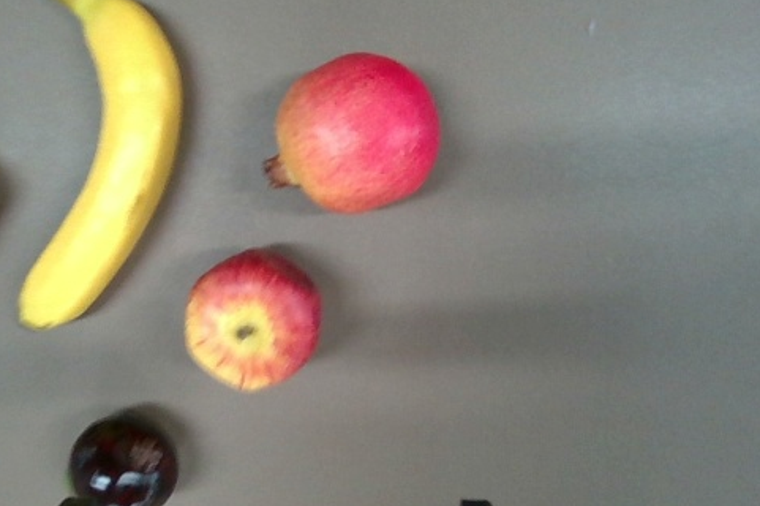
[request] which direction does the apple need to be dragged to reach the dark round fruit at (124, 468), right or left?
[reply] left
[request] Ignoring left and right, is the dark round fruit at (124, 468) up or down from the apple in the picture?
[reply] down
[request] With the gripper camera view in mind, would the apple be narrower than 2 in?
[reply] no
